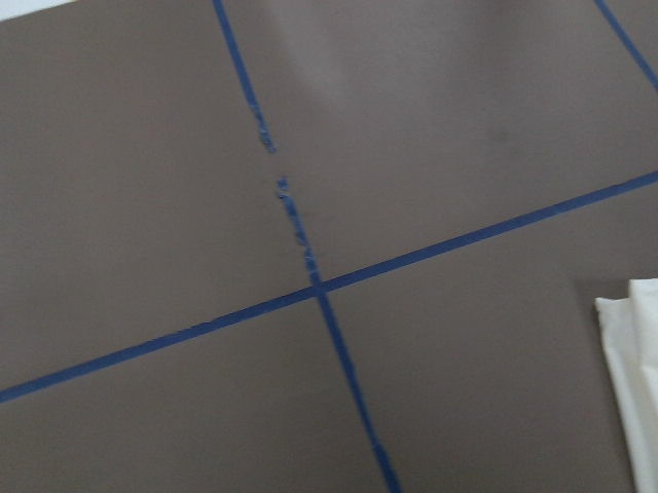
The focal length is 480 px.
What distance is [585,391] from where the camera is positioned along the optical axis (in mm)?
391

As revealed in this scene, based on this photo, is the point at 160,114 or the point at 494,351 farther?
the point at 160,114

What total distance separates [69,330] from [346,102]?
1.100 feet

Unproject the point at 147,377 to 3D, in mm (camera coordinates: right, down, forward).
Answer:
(-153, 108, 401)

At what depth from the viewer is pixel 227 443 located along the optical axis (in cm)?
38.3

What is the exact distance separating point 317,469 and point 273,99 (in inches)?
13.70

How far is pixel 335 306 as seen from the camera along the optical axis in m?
0.417

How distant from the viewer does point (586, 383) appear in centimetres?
39.3

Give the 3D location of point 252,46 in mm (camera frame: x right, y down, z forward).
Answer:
(-82, -216, 508)

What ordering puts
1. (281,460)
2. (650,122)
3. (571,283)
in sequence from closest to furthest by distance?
1. (281,460)
2. (571,283)
3. (650,122)

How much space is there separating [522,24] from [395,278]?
12.59 inches

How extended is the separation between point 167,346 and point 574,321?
349 mm

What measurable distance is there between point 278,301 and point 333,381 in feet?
0.274

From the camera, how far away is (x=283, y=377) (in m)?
0.399

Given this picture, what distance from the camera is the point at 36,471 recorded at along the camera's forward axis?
38.1 centimetres

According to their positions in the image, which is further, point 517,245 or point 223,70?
point 223,70

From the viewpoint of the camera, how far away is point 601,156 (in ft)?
1.506

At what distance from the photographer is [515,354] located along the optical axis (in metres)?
0.402

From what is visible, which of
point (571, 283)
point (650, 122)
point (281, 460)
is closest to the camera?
point (281, 460)

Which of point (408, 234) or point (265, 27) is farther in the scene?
point (265, 27)

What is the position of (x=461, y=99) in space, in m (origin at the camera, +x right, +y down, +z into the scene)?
(0.133, -0.152, 0.483)

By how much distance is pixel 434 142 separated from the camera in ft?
1.534

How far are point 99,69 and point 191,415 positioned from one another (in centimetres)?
36.8
